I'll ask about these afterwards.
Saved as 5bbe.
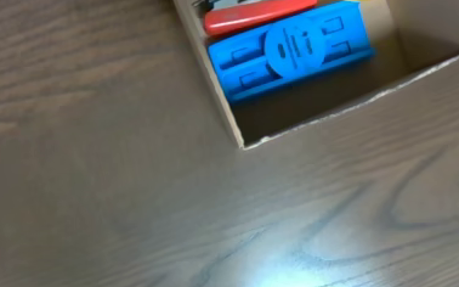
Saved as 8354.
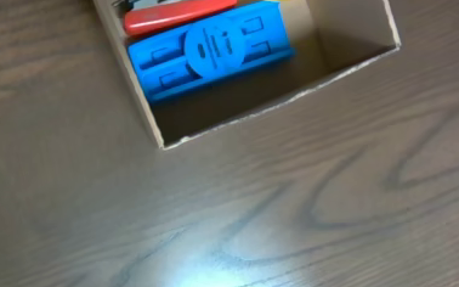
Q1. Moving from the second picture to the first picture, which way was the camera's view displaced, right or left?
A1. left

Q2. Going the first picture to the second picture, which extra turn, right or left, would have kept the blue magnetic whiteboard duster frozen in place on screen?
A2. left

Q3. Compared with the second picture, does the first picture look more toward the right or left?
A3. left

